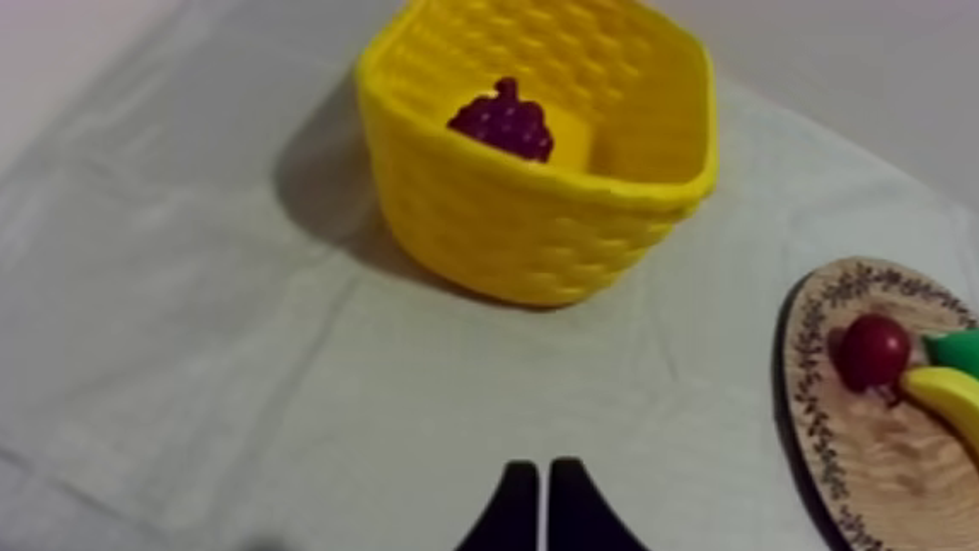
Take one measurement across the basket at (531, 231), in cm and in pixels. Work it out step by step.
True size ≈ 18.2 cm
Opposite edges: (370, 152), (715, 152)
Size in the image = 715 - 370 = 345 px
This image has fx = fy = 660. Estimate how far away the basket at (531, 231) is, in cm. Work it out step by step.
Depth = focal length × true size / size in the image = 660 × 18.2 / 345 = 34.8 cm
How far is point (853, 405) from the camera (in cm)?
39.8
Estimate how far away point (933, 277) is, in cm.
50.8
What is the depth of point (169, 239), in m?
0.355
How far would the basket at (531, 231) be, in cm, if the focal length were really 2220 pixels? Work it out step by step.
Depth = focal length × true size / size in the image = 2220 × 18.2 / 345 = 117.1 cm
